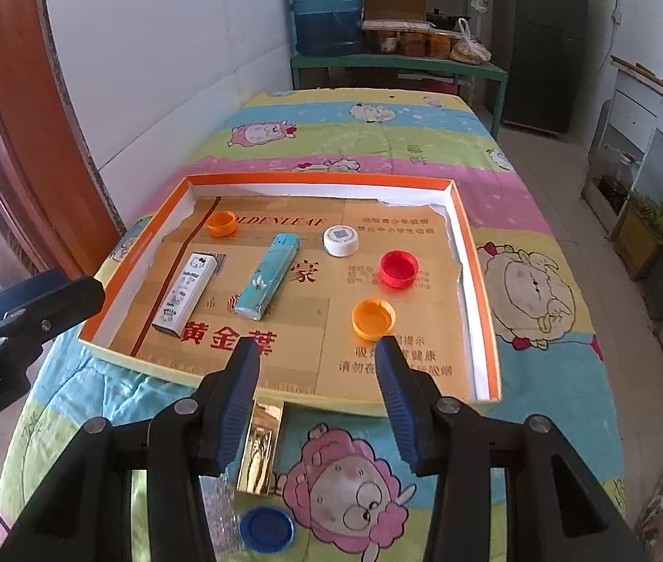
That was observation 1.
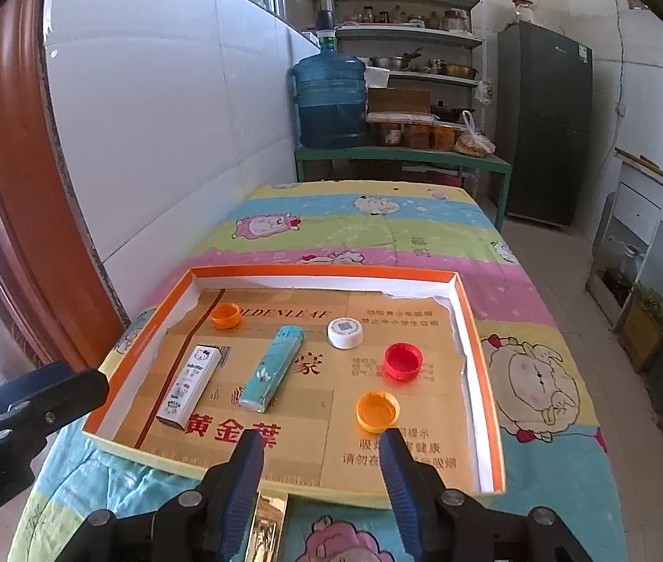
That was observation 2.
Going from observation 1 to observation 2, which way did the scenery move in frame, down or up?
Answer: down
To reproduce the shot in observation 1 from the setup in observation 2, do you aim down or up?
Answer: down
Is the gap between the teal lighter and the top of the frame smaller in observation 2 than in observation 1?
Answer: no
